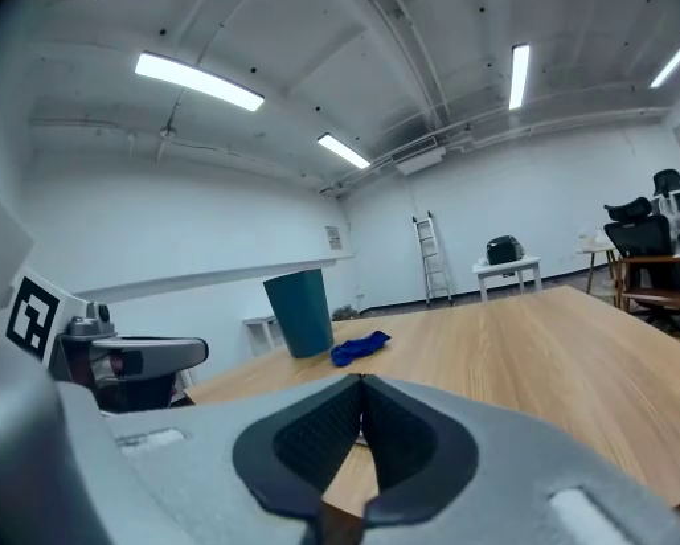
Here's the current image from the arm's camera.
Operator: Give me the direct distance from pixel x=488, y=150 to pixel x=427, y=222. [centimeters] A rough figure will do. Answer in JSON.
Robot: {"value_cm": 191}
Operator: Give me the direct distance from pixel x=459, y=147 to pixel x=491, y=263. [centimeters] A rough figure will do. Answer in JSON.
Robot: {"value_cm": 270}
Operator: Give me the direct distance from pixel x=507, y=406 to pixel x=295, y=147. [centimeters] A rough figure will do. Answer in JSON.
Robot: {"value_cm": 375}
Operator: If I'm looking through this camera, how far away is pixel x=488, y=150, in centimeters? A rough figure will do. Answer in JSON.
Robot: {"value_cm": 284}
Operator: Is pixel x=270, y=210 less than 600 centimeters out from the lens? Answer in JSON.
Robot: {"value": true}
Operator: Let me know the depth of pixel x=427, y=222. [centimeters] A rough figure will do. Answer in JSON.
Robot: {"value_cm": 373}
